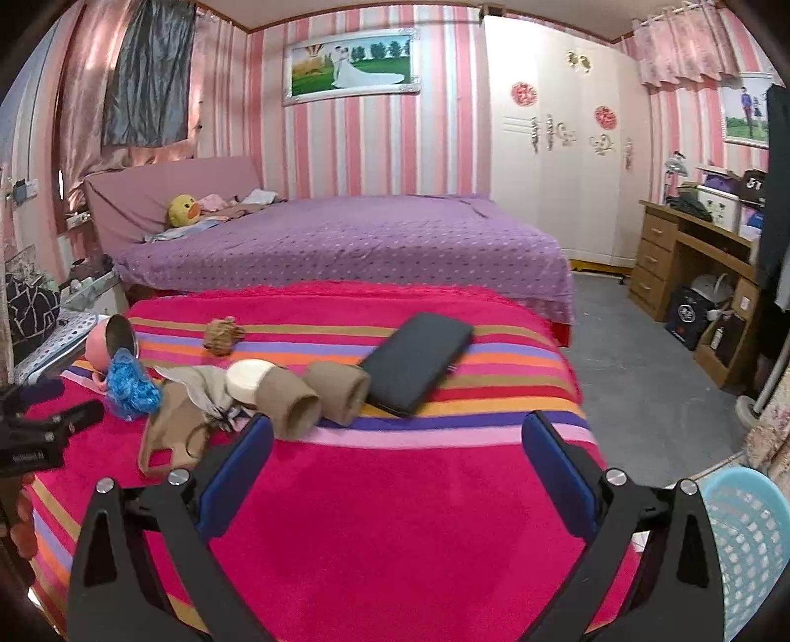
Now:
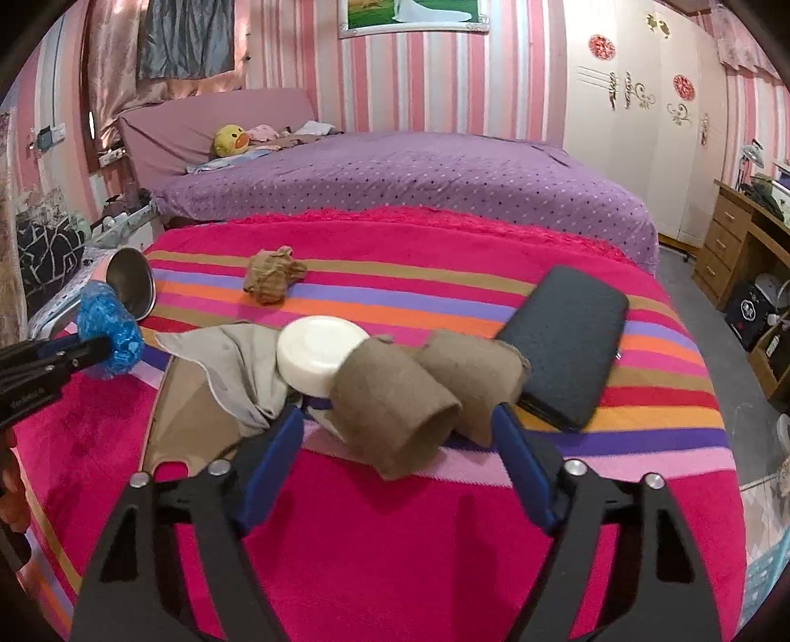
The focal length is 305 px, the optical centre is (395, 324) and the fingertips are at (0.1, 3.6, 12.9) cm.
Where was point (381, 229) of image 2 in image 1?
[297, 300]
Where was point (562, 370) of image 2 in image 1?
[400, 380]
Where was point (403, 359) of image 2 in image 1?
[289, 375]
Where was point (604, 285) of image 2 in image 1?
[455, 321]
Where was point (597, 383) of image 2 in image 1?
[425, 386]
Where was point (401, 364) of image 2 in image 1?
[288, 378]
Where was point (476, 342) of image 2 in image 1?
[337, 366]
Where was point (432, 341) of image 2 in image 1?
[311, 367]
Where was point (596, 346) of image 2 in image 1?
[431, 363]
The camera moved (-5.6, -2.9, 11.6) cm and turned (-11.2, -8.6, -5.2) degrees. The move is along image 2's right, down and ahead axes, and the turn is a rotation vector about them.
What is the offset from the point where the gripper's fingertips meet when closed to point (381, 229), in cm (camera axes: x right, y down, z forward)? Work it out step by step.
In image 1: (297, 300)
Lens distortion: too large to triangulate
Estimated depth: about 29.9 cm
Right of the camera: about -1.5 cm
Down from the camera: about -9.6 cm
Offset = (right, down, depth) - fingertips = (-1.5, -9.6, 29.9) - (0.1, 3.6, 12.9) = (-1.6, -13.2, 17.0) cm
Between the fingers? no
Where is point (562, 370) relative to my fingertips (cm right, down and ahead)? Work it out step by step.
In image 1: (400, 380)
Lens distortion: too large to triangulate
Estimated depth: about 15.9 cm
Right of the camera: about 9.8 cm
Down from the camera: about 2.7 cm
Offset = (right, down, depth) - fingertips = (9.8, 2.7, 15.9) - (0.1, 3.6, 12.9) = (9.7, -0.9, 3.0) cm
Between the fingers? no
